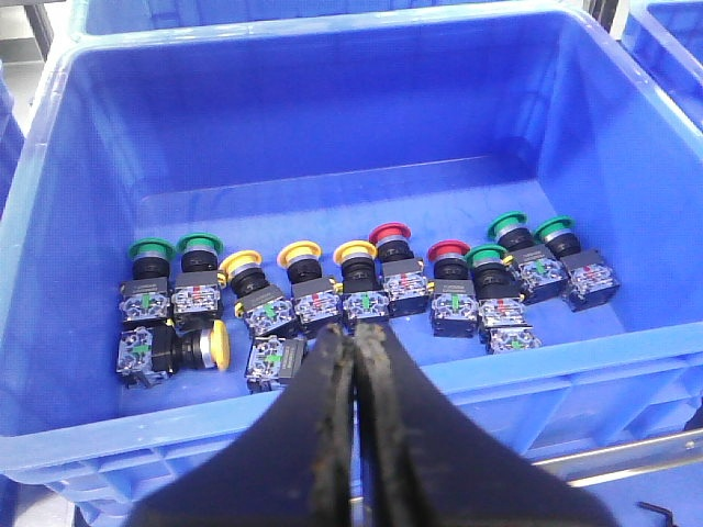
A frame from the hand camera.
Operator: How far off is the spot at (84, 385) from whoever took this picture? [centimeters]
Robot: 33.5 cm
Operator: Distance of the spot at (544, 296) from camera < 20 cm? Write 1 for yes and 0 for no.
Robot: 0
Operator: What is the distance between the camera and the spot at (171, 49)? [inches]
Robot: 16.4 in
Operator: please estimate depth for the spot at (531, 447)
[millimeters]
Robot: 358 mm
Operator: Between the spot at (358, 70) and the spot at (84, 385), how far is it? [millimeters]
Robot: 316 mm
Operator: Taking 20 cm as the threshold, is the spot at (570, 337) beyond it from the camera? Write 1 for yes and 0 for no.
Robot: 1
